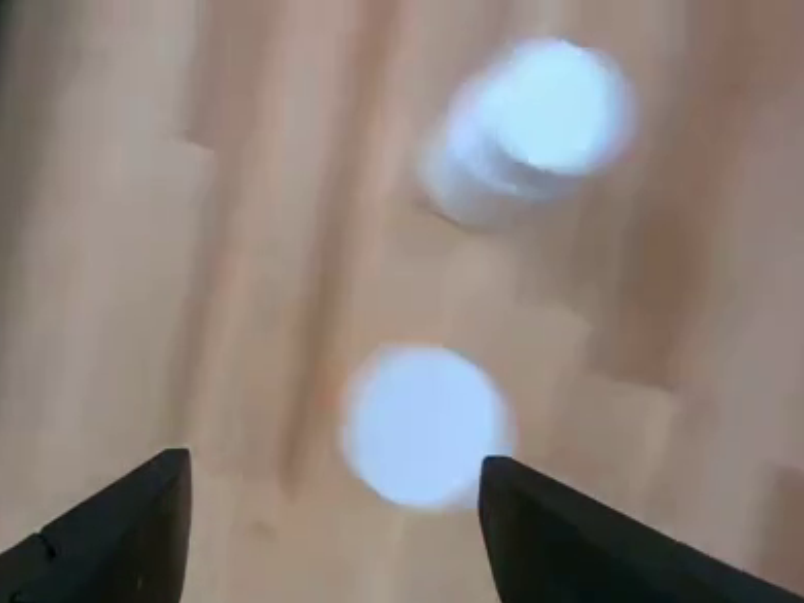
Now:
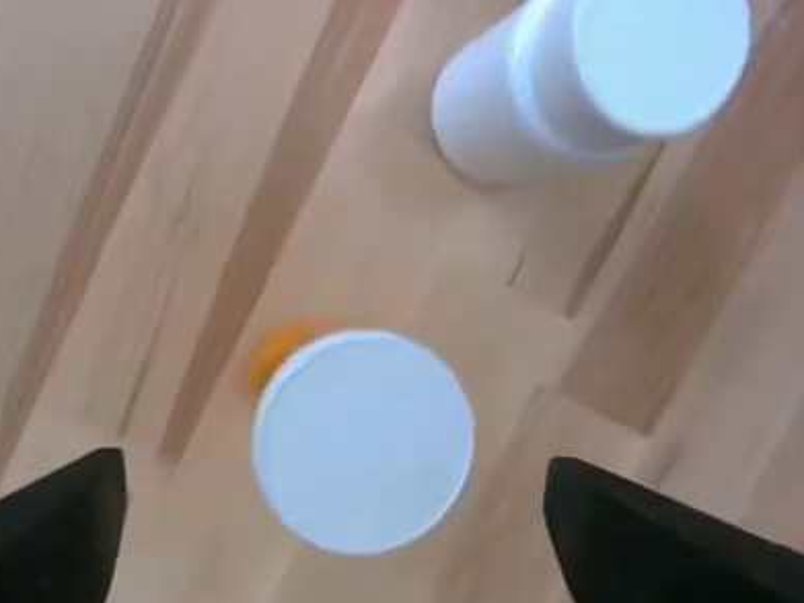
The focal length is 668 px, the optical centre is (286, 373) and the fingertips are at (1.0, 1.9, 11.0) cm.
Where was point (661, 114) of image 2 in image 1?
[572, 156]
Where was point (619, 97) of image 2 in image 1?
[539, 153]
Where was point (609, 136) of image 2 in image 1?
[547, 180]
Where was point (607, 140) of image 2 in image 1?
[547, 183]
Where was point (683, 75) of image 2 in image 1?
[580, 127]
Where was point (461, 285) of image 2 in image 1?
[479, 306]
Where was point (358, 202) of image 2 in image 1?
[388, 264]
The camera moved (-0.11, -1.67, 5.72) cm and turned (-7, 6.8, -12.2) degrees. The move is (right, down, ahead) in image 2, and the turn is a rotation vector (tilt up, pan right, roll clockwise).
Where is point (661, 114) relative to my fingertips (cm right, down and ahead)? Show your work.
In image 1: (572, 156)
Lens distortion: small
With the camera's turn undone = (572, 156) rotated by (7, -6.8, 12.2) degrees = (540, 133)
Shift in x = 540 − 661 = -121 px
Pixels from centre = 540 − 286 = 254 px
Depth = (focal length × move right − pixels from centre × move ahead) / shift = (668 × (-0.11) − 254 × 5.72) / (-121) = (-73.48 − 1452.88) / (-121) = -1526.36 / (-121) = 12.6 cm
Right of the camera = (x − centre x) × depth / focal length = (661 − 286) × 12.6 / 668 = 7.1 cm
Down from the camera = (y − centre y) × depth / focal length = (114 − 373) × 12.6 / 668 = -4.9 cm
Offset = (right, down, depth) − fingertips = (7.1, -4.9, 12.6) − (1.0, 1.9, 11.0) = (6.1, -6.8, 1.6) cm
Would the fingertips close on that exact spot? no
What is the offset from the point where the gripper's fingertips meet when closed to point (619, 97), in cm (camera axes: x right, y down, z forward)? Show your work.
In image 1: (539, 153)
Lens distortion: small
With the camera's turn undone = (539, 153) rotated by (7, -6.8, 12.2) degrees = (510, 122)
Shift in x = 510 − 619 = -109 px
Pixels from centre = 510 − 286 = 224 px
Depth = (focal length × move right − pixels from centre × move ahead) / shift = (668 × (-0.11) − 224 × 5.72) / (-109) = (-73.48 − 1281.28) / (-109) = -1354.76 / (-109) = 12.4 cm
Right of the camera = (x − centre x) × depth / focal length = (619 − 286) × 12.4 / 668 = 6.2 cm
Down from the camera = (y − centre y) × depth / focal length = (97 − 373) × 12.4 / 668 = -5.1 cm
Offset = (right, down, depth) − fingertips = (6.2, -5.1, 12.4) − (1.0, 1.9, 11.0) = (5.2, -7.0, 1.4) cm
Would the fingertips close on that exact spot? no
